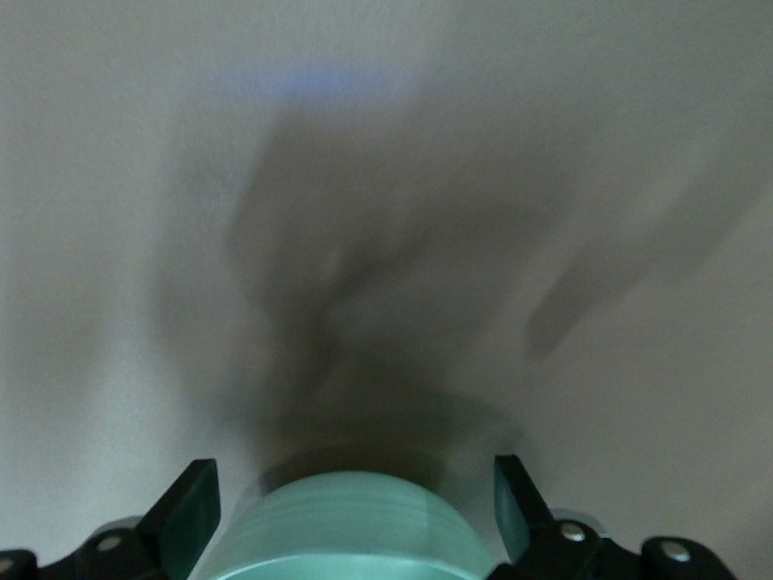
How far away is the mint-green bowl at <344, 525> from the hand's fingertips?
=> 2.3 centimeters
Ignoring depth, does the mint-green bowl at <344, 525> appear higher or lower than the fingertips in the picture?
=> lower
